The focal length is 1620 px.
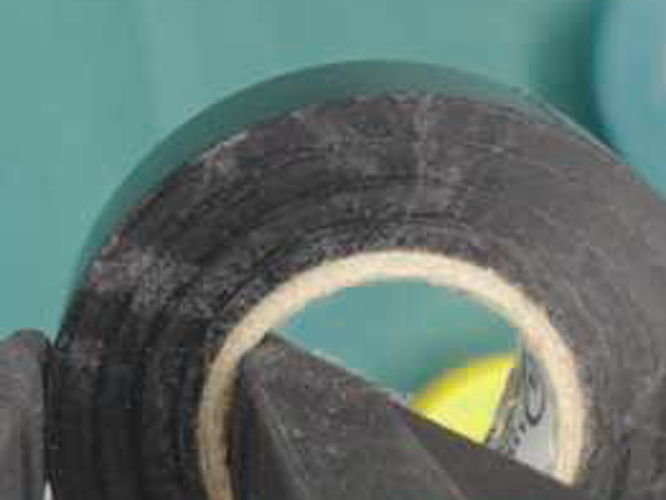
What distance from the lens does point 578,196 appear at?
0.473ft

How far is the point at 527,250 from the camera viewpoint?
145mm

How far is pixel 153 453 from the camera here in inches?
5.89

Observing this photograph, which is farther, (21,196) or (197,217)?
(21,196)

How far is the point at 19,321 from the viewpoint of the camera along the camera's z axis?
38.3 centimetres

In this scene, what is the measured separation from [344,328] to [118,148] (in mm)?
69

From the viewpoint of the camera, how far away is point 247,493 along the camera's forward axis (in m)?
0.137

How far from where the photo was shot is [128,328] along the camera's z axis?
14.6 cm

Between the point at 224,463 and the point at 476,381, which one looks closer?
the point at 224,463

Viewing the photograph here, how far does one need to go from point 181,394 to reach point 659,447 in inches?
1.71

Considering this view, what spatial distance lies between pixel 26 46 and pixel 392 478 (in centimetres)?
28.7

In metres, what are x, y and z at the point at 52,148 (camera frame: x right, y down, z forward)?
(-0.067, -0.024, 0.382)

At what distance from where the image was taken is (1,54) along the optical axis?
0.380 metres

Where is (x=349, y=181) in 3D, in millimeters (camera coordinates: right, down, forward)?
(1, -6, 142)

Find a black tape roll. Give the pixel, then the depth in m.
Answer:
(652, 356), 0.148 m

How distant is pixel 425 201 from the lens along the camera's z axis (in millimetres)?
143

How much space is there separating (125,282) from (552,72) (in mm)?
266
